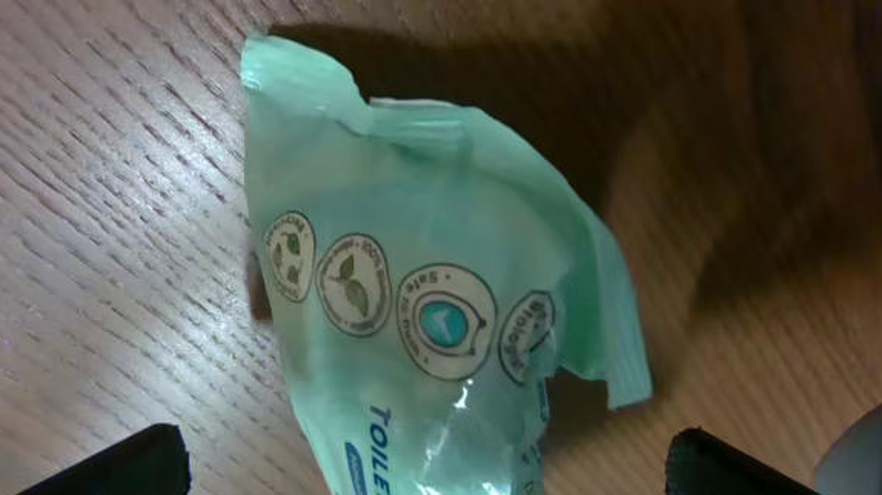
What's the spacing between the jaw tips and the light blue wipes packet in cm? Format: JSON
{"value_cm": 4.7}
